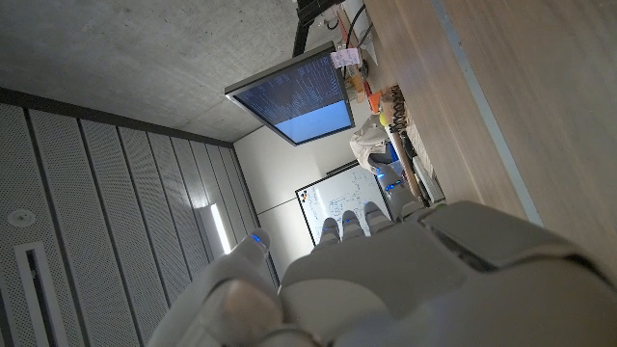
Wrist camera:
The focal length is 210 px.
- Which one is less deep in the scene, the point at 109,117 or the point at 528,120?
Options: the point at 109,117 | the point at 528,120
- the point at 528,120
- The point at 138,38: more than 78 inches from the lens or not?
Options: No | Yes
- No
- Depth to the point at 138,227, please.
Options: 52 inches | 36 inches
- 52 inches
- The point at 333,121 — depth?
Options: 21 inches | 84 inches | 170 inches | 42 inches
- 42 inches
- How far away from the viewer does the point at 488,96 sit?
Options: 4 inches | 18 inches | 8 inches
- 8 inches
